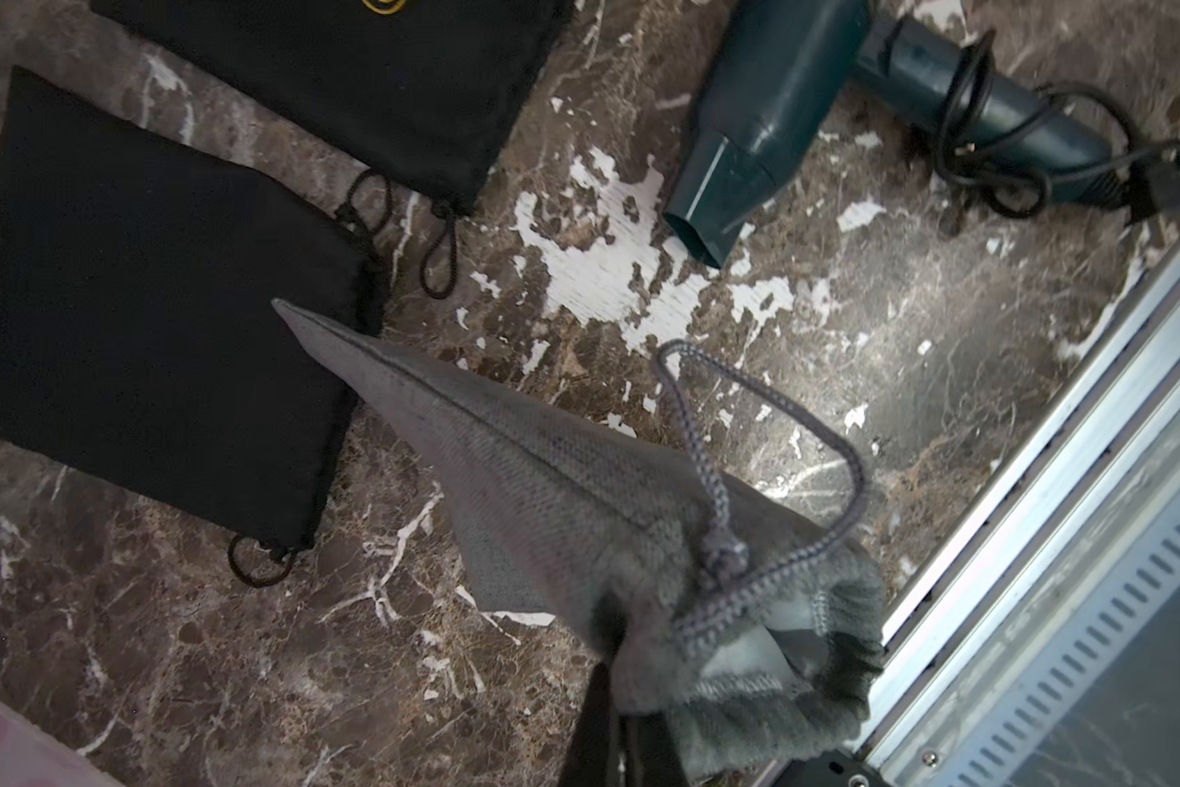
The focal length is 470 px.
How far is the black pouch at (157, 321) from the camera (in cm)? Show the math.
True span ≈ 20.2 cm
Edges: (97, 475), (220, 160)
Span in pixels = √((220 - 97)² + (475 - 160)²) = 338 px
Depth = focal length · true span / span in pixels = 470 · 20.2 / 338 = 28.1 cm
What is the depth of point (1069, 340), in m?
0.277
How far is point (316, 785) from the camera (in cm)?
33.7
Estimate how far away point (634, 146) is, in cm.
27.4
